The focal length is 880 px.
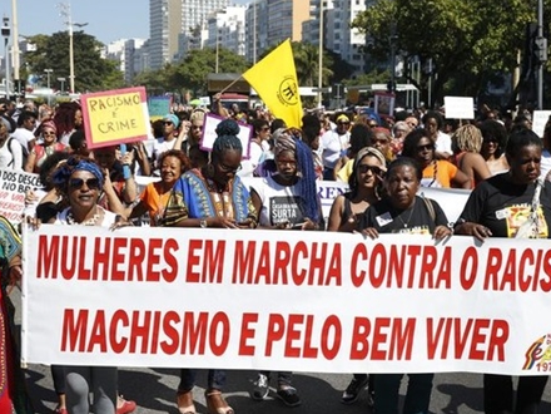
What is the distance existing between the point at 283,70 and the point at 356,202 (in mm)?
4823

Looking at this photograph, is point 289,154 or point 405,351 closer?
point 405,351

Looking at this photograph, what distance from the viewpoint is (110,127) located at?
7252mm

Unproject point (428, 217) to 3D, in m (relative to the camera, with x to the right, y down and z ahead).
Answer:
(0.80, 0.06, 4.61)

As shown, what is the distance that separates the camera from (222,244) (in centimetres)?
444

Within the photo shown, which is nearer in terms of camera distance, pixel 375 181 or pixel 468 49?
pixel 375 181

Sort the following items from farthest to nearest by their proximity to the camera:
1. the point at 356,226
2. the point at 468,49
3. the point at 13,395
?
1. the point at 468,49
2. the point at 356,226
3. the point at 13,395

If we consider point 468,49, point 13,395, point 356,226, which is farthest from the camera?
point 468,49

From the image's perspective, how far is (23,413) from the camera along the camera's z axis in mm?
4277

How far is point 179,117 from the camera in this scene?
1554 cm

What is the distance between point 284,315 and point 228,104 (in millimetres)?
34625

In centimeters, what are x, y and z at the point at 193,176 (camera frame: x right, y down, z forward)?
(-48, -18, 519)

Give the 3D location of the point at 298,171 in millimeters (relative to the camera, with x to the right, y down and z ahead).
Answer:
(147, -227, 5621)

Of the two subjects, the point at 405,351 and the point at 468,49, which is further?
the point at 468,49

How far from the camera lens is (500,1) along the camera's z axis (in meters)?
36.2

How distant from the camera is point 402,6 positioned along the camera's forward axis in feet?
140

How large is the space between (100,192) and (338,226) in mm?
1375

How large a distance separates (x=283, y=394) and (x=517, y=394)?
60.1 inches

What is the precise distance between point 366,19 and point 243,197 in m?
42.3

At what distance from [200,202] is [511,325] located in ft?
6.06

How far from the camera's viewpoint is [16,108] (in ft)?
79.3

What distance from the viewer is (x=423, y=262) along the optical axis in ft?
14.6

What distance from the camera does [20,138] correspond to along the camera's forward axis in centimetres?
1188
